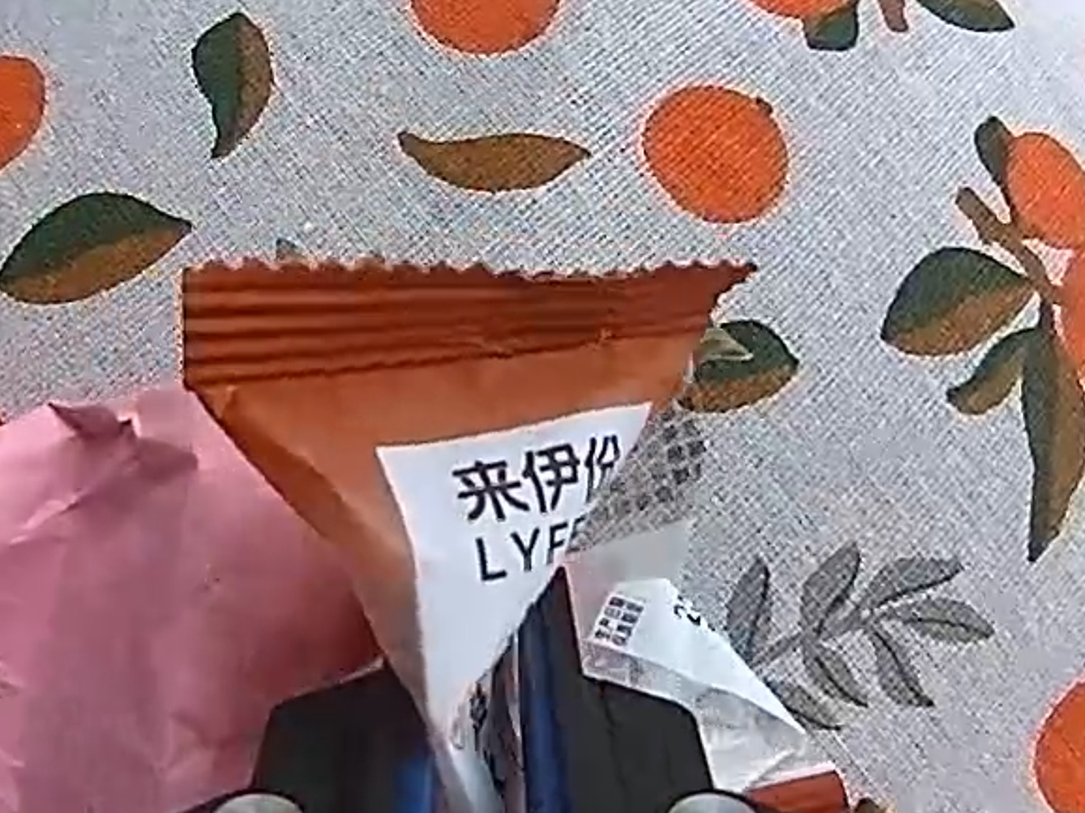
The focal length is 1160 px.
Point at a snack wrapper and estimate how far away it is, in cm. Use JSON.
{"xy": [477, 404], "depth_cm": 9.6}
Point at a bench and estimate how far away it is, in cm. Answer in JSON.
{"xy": [853, 10], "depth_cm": 16.7}
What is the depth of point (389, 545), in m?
0.091
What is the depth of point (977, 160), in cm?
16.1
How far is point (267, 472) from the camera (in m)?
0.090
